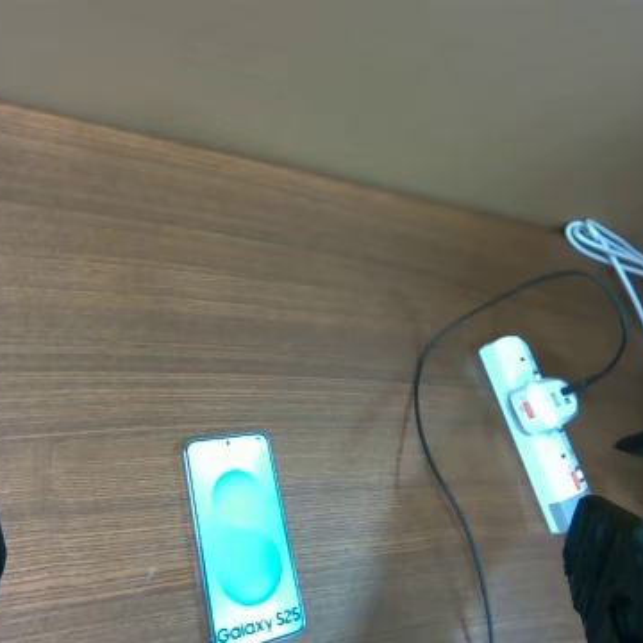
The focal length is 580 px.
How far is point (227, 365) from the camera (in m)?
0.481
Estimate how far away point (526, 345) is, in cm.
66.5
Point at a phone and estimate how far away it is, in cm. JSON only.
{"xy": [249, 579], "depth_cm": 41.0}
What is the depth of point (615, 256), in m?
0.847
